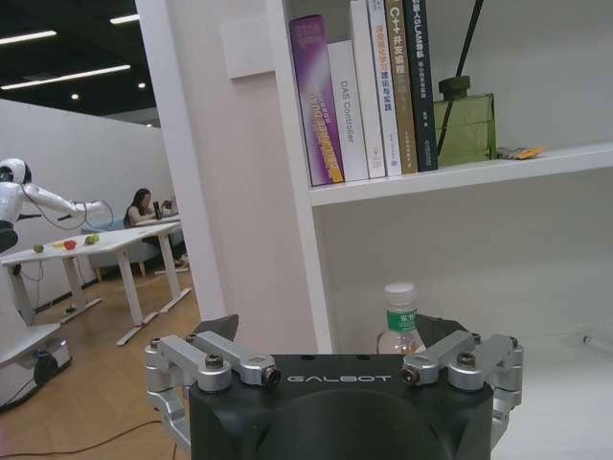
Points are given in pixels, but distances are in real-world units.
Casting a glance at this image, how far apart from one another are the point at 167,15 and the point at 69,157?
4.427 m

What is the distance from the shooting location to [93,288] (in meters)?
4.485

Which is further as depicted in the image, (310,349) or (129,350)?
(129,350)

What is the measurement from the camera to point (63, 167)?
13.677ft

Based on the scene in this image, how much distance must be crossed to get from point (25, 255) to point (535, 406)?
11.923 ft

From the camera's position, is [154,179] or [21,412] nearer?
[21,412]

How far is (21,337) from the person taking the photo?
228.8cm

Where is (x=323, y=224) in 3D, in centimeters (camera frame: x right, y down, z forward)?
(2.8, -1.8, 68.3)

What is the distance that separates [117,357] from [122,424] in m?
0.847

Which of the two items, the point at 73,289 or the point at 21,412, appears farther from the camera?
the point at 73,289

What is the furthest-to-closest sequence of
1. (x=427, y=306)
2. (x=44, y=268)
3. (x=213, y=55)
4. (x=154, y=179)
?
1. (x=154, y=179)
2. (x=44, y=268)
3. (x=427, y=306)
4. (x=213, y=55)

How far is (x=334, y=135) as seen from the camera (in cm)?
47.8

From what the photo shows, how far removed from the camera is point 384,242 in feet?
2.245

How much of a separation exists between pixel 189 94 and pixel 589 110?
68.0 centimetres

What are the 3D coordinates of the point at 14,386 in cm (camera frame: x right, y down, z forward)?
(-169.3, 87.7, 215.8)

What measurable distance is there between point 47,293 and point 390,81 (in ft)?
15.025

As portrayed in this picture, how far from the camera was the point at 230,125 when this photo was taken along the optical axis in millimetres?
669

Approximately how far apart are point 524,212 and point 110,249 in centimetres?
288.0

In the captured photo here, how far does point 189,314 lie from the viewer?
3202mm

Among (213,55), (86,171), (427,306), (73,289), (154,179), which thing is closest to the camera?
(213,55)

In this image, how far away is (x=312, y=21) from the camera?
45.2cm

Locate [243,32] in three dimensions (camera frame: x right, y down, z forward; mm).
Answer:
(-109, -343, 633)

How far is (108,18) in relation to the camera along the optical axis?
16.310 ft
